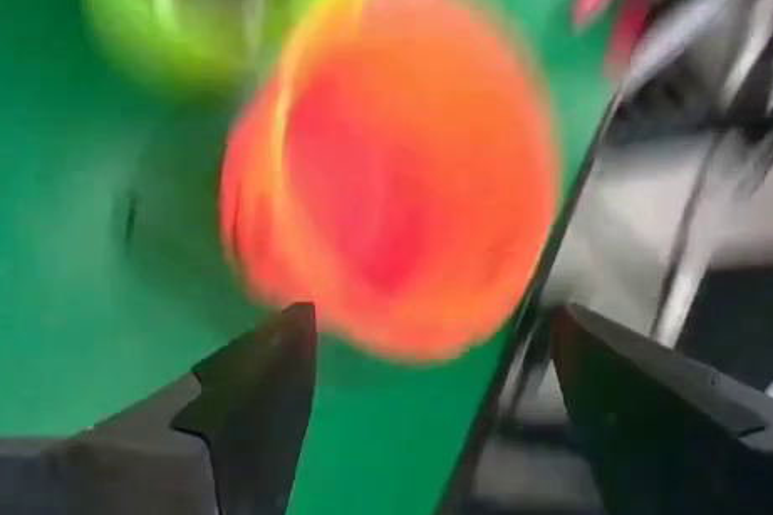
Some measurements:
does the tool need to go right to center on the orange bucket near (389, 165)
no
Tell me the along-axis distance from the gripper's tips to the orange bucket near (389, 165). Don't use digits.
twelve inches
